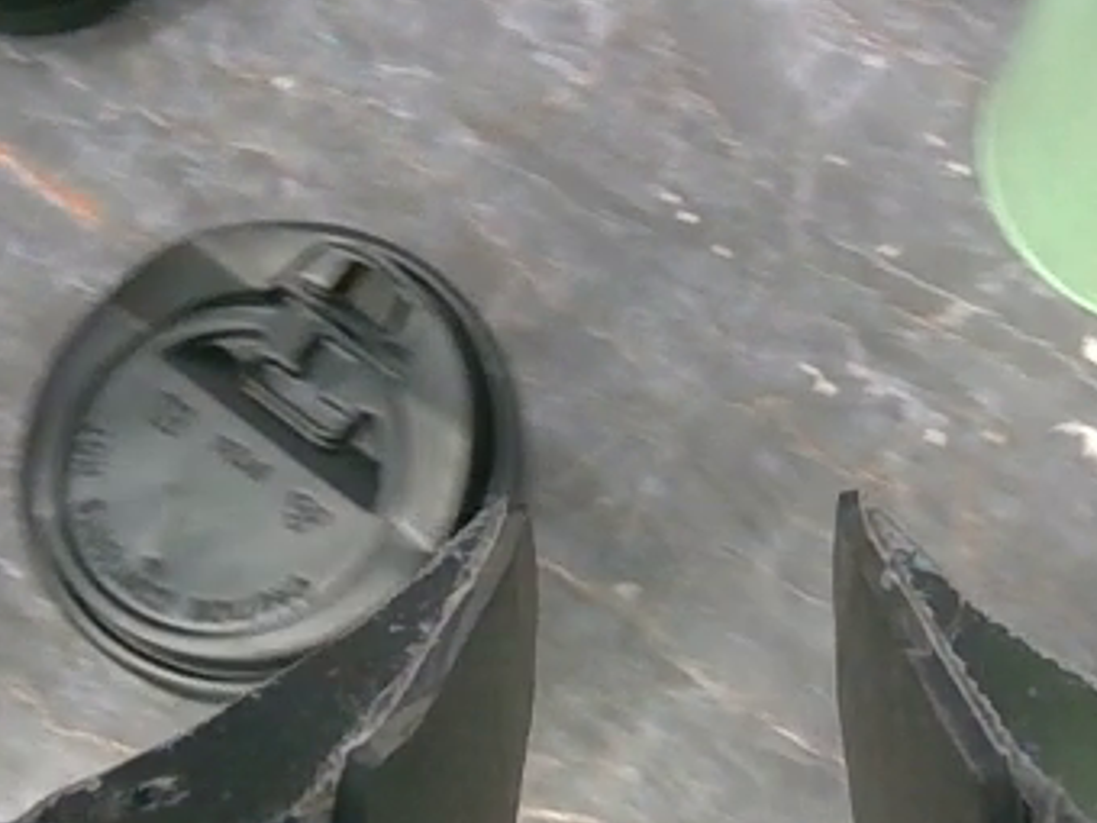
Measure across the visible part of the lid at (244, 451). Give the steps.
Real size ≈ 8.6 cm
Edge pixels: (67, 616), (434, 275)
Size in the image = sqrt((434 - 67)^2 + (616 - 275)^2) = 501 px
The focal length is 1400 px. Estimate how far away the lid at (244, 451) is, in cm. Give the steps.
Distance = focal length * real size / size in the image = 1400 * 8.6 / 501 = 24.0 cm
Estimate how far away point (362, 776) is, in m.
0.079
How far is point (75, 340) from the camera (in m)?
0.250
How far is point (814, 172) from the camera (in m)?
0.390
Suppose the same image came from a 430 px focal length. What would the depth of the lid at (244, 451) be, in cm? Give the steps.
Distance = focal length * real size / size in the image = 430 * 8.6 / 501 = 7.4 cm
